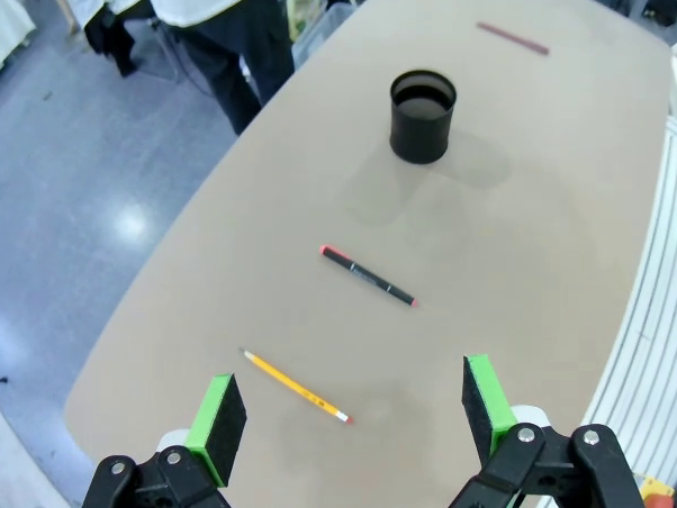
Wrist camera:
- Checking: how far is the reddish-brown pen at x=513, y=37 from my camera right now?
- 0.61 m
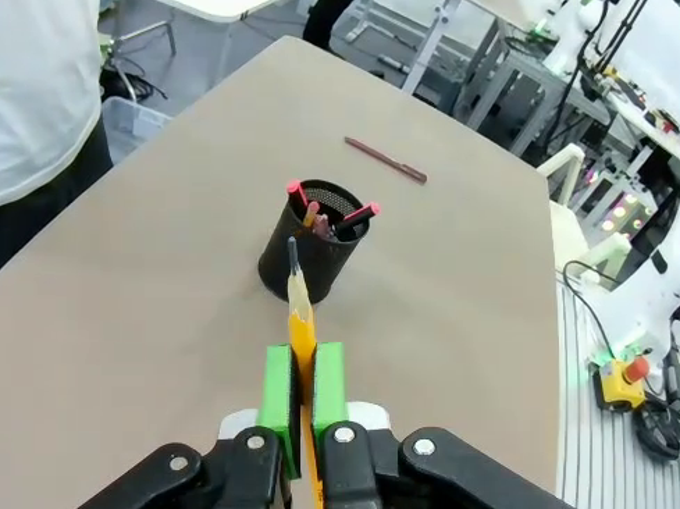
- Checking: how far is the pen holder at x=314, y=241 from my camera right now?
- 0.45 m
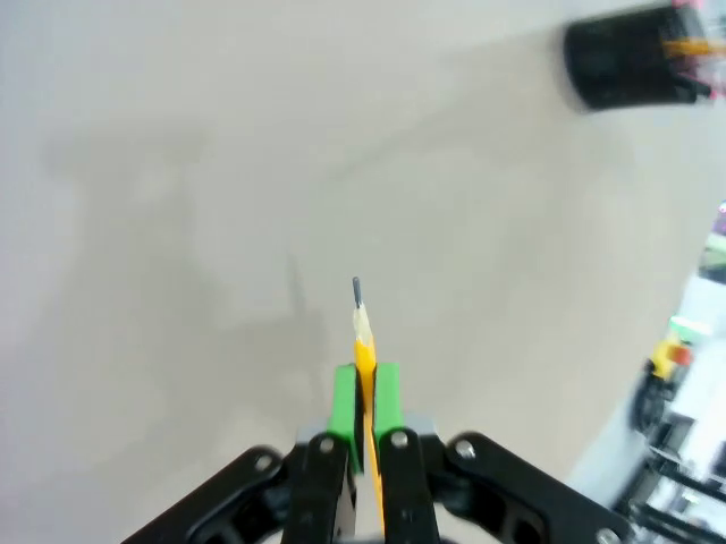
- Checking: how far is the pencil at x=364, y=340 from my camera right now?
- 0.15 m
